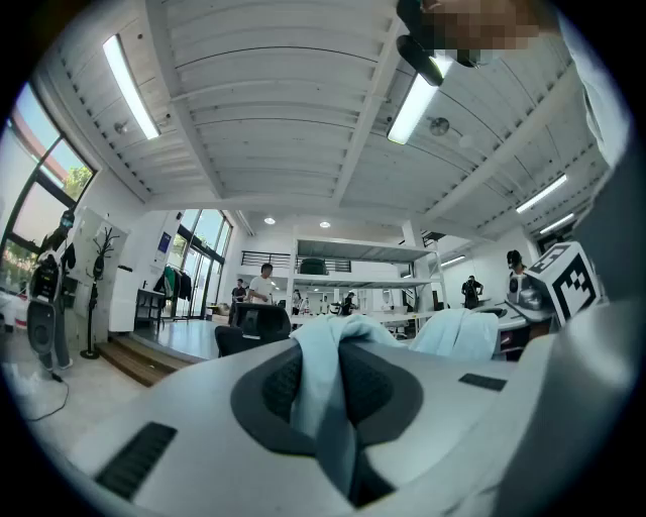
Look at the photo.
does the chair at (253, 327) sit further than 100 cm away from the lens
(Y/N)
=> N.
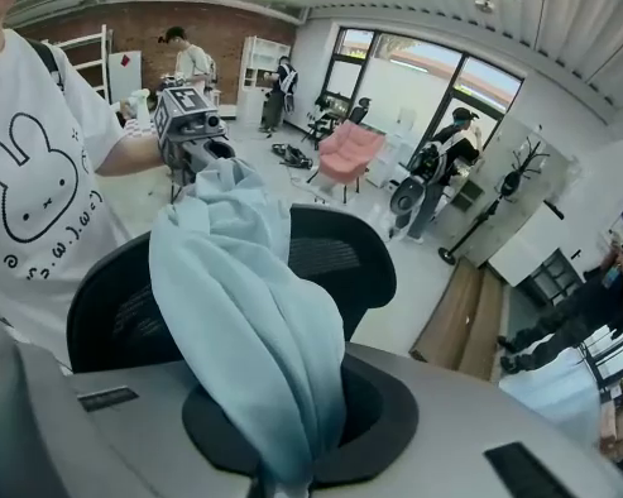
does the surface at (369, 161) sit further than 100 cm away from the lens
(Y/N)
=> Y.
